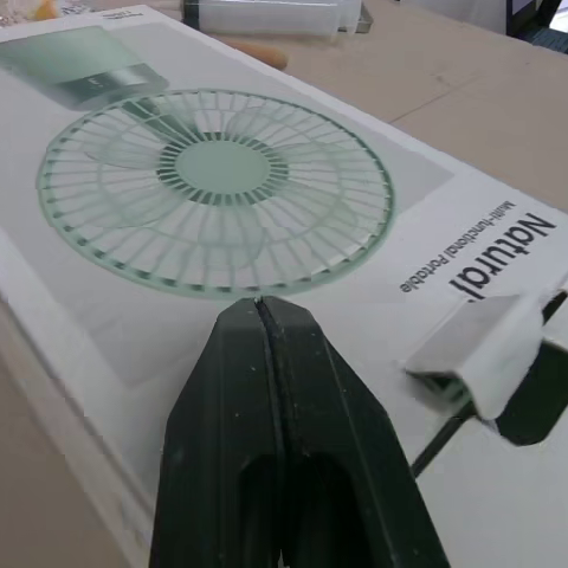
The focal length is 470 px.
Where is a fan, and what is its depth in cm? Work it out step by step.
Location: (210, 192)
Endpoints: (39, 194), (392, 194)
Apparent size = 392 - 39 = 353 px
True size ≈ 10.5 cm
Distance = focal length × true size / apparent size = 470 × 10.5 / 353 = 14.0 cm
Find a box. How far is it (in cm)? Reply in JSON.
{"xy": [115, 176], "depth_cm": 13.9}
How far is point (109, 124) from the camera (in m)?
0.160
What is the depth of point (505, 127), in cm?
37.6
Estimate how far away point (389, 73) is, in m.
0.437
